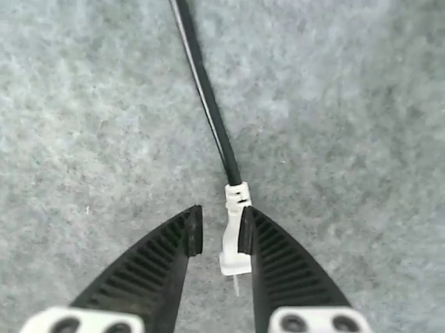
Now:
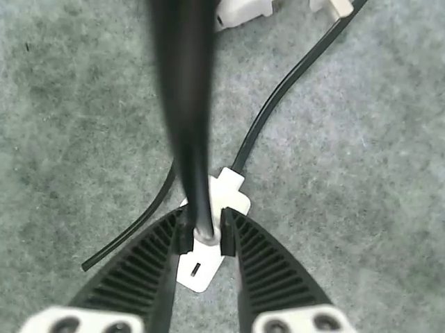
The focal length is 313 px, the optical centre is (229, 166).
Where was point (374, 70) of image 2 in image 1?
out of view
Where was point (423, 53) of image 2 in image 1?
out of view
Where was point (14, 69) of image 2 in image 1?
out of view
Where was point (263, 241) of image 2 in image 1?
on the gripper
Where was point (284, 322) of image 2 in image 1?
on the gripper
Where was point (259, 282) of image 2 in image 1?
on the gripper
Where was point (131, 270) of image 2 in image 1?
on the gripper
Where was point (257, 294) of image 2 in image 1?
on the gripper
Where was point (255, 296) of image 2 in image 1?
on the gripper
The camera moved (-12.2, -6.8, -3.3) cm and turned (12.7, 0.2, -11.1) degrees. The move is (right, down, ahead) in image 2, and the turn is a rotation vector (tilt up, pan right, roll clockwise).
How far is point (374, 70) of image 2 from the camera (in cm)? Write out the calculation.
Match in image 1: out of view, so can't triangulate
Estimated depth ≈ 14.2 cm
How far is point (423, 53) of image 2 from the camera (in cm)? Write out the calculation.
Match in image 1: out of view, so can't triangulate
Estimated depth ≈ 14.1 cm
